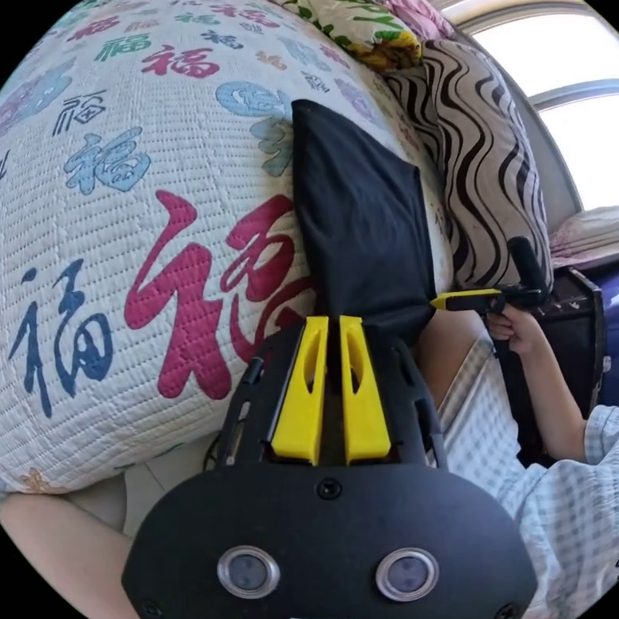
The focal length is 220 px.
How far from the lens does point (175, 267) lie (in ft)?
0.46

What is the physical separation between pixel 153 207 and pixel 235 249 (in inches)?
2.82

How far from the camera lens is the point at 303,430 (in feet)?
0.21

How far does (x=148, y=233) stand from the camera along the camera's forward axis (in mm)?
130

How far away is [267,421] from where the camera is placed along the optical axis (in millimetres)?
68

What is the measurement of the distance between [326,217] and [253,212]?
0.225ft

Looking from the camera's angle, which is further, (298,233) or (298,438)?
(298,233)

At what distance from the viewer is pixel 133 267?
0.401 feet

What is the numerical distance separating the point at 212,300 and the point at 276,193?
11.7 cm

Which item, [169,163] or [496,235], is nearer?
[169,163]

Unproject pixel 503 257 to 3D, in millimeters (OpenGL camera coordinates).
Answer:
(413, 116, -361)

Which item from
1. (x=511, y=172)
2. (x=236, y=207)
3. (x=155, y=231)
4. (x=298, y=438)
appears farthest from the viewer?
(x=511, y=172)

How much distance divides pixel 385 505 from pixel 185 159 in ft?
0.78

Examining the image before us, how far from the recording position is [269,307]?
0.18 metres

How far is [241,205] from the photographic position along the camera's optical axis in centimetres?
17.5

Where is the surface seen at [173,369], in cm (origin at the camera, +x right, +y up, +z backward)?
(-9.0, -3.9, -13.1)

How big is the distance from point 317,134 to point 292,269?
0.16 m

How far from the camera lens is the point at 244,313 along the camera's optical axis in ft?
0.54

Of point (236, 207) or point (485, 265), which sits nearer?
point (236, 207)

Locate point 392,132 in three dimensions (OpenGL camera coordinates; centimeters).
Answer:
(18.5, 42.5, -41.3)

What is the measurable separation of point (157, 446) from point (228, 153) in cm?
24.2

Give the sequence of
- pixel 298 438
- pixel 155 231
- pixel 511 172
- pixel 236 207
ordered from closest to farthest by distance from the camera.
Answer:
pixel 298 438 < pixel 155 231 < pixel 236 207 < pixel 511 172

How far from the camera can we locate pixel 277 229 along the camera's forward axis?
0.631ft
